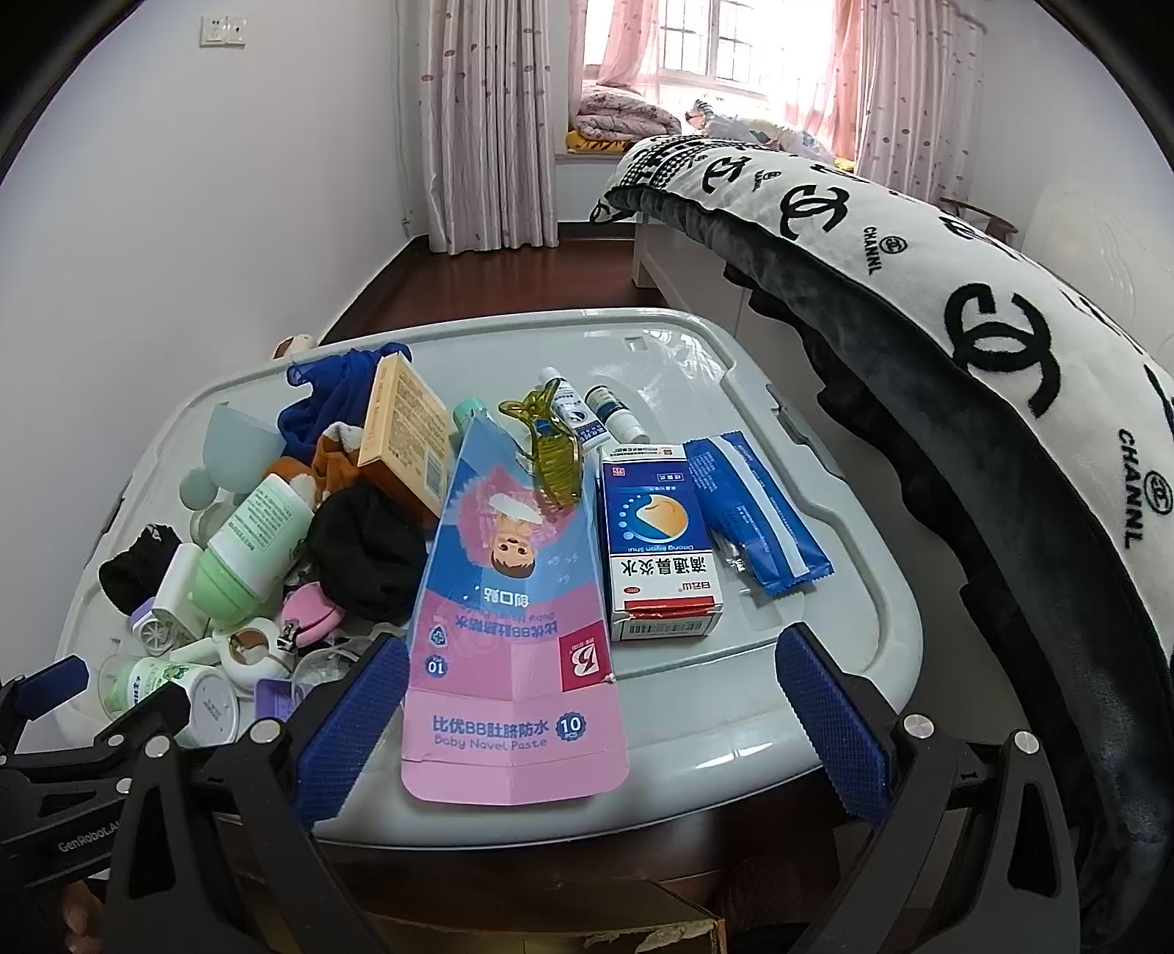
sensor-to-pink-and-blue carton near (514, 624) distance	20 centimetres
true width of the pink-and-blue carton near (514, 624)	8 centimetres
distance between the pink-and-blue carton near (514, 624) and the blue wrapper near (756, 514)	15 centimetres
the white medicine box near (657, 544) depth value	22 centimetres
